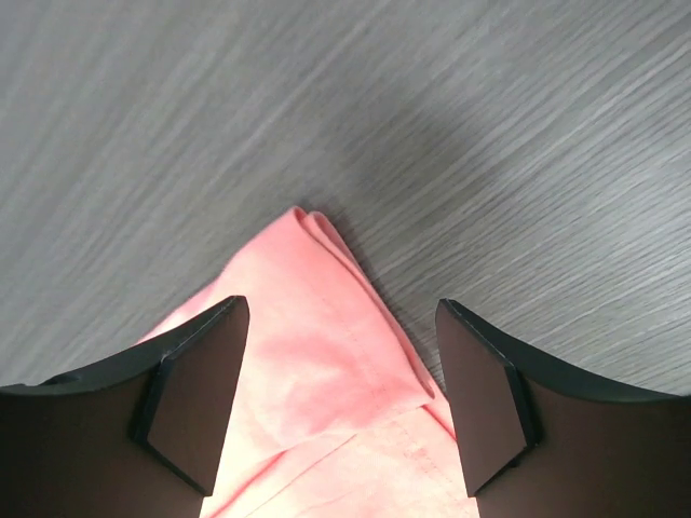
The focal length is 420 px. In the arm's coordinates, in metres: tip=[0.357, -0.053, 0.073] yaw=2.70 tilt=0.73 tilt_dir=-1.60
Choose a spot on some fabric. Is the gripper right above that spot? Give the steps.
Fabric: pixel (341, 431)
Where the gripper would land: (382, 272)
Gap right in the picture ~ -0.021 m
Gap up in the picture ~ -0.092 m
Picture right, in the arm's axes = (cos(yaw), sin(yaw)) = (cos(2.70), sin(2.70)) = (-0.904, 0.427)
Picture up, in the arm's axes = (-sin(yaw), cos(yaw)) = (-0.427, -0.904)
Move = gap right * picture right + gap up * picture up = -0.021 * (-0.904, 0.427) + (-0.092) * (-0.427, -0.904) = (0.058, 0.074) m
Goal = tip + move = (0.357, -0.053) + (0.058, 0.074) = (0.415, 0.021) m
Distance to move = sqrt(0.058**2 + 0.074**2) = 0.094 m
Lined up (within 0.02 m)? 0.094 >= 0.02, so no
